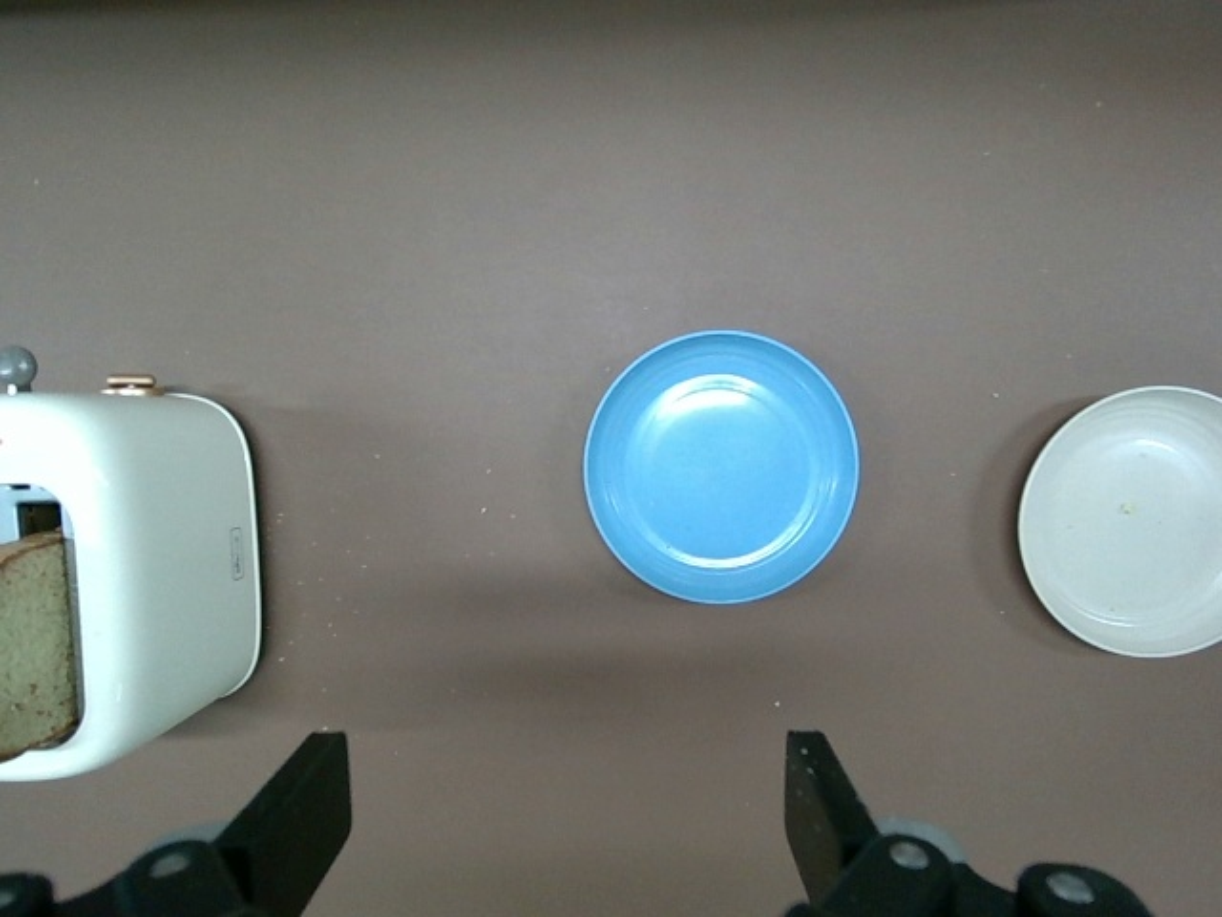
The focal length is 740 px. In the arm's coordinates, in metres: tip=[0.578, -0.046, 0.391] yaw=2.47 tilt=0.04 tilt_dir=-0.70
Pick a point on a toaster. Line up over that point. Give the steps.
Toaster: at (134, 467)
Going straight down, the gripper lands at: (623, 505)
Error right in the picture ~ -0.281 m
Error up in the picture ~ 0.044 m
Picture right, in the arm's axes = (cos(yaw), sin(yaw)) = (cos(2.47), sin(2.47)) = (-0.783, 0.622)
Picture up, in the arm's axes = (-sin(yaw), cos(yaw)) = (-0.622, -0.783)
Move = error right * picture right + error up * picture up = -0.281 * (-0.783, 0.622) + 0.044 * (-0.622, -0.783) = (0.193, -0.209) m
Goal = tip + move = (0.578, -0.046) + (0.193, -0.209) = (0.771, -0.255) m
Distance to move = sqrt(0.193**2 + (-0.209)**2) = 0.284 m
Lined up already (within 0.02 m)? 0.284 >= 0.02, so no
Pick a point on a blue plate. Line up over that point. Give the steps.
Blue plate: at (722, 463)
Going straight down, the gripper lands at: (623, 505)
Error right in the picture ~ 0.074 m
Error up in the picture ~ 0.029 m
Picture right, in the arm's axes = (cos(yaw), sin(yaw)) = (cos(2.47), sin(2.47)) = (-0.783, 0.622)
Picture up, in the arm's axes = (-sin(yaw), cos(yaw)) = (-0.622, -0.783)
Move = error right * picture right + error up * picture up = 0.074 * (-0.783, 0.622) + 0.029 * (-0.622, -0.783) = (-0.076, 0.023) m
Goal = tip + move = (0.578, -0.046) + (-0.076, 0.023) = (0.502, -0.023) m
Distance to move = sqrt((-0.076)**2 + 0.023**2) = 0.079 m
Lined up already (within 0.02 m)? 0.079 >= 0.02, so no
